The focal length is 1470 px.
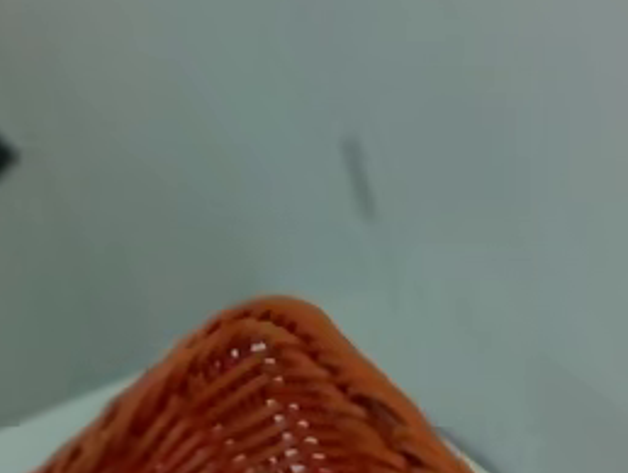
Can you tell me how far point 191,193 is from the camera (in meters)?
1.047

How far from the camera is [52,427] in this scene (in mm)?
936

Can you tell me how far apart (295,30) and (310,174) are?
0.095m

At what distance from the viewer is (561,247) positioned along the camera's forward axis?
588 mm

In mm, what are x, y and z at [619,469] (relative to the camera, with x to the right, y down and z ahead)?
(129, 98, 617)

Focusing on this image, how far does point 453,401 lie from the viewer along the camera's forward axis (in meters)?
0.762

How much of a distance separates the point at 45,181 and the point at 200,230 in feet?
1.345

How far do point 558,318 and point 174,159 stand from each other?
1.605 feet

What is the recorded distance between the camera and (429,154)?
66.8 cm

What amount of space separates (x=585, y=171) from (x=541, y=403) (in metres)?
0.154

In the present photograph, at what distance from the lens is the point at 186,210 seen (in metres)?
1.078

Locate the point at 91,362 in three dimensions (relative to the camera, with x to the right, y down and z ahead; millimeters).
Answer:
(-228, 129, 1505)

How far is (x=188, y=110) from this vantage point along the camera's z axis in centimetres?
97.4

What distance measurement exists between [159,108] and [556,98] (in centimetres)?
52.5

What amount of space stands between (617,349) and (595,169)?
81 mm

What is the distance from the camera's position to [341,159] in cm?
76.8

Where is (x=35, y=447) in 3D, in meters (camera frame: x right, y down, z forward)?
(-0.174, 0.132, 0.918)

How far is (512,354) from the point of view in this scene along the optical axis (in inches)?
26.39
